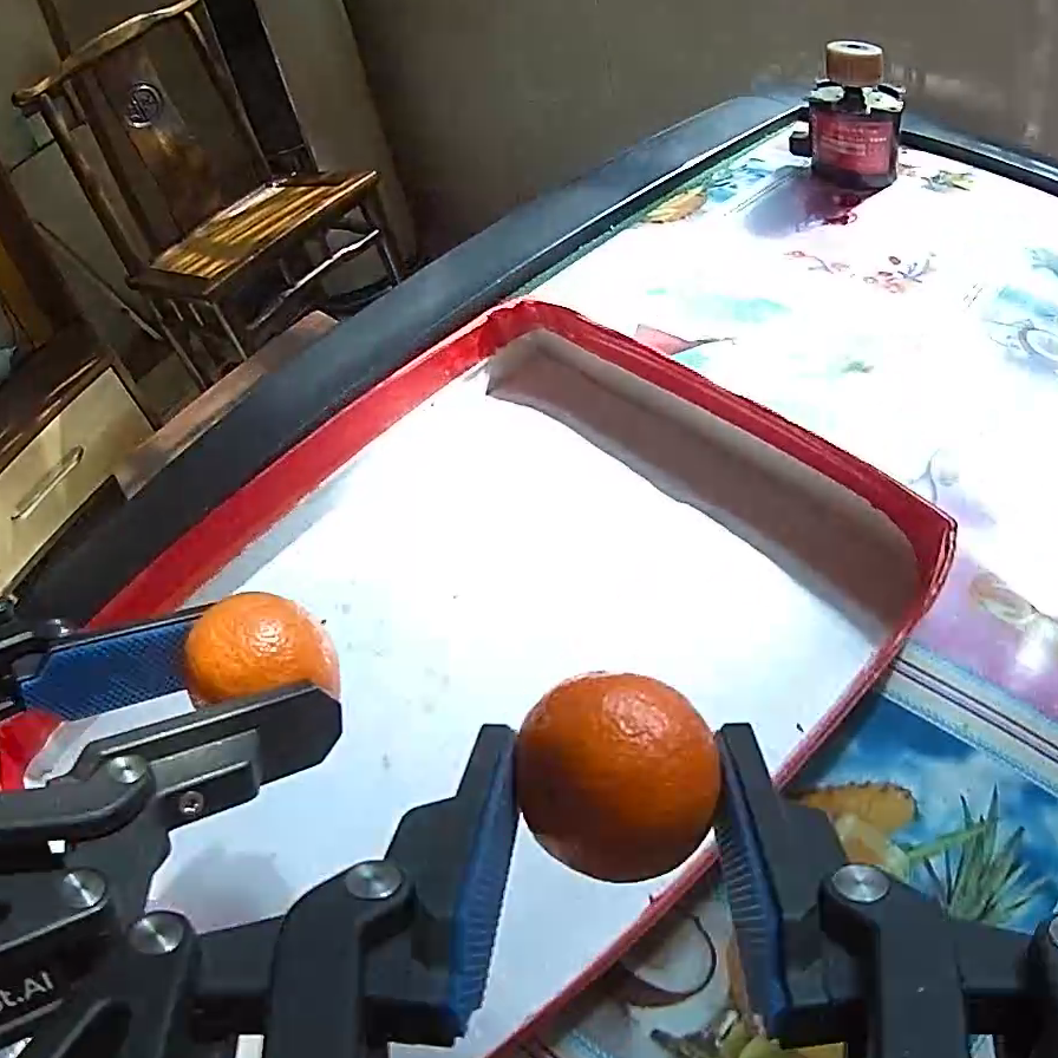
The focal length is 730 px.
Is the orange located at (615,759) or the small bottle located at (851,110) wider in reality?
small bottle
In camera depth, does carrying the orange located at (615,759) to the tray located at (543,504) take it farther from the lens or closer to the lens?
farther
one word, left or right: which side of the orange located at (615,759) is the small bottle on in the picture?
right
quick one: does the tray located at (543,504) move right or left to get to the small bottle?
right
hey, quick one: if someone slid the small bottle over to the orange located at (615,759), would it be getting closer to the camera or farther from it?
closer
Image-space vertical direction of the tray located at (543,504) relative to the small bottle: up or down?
down
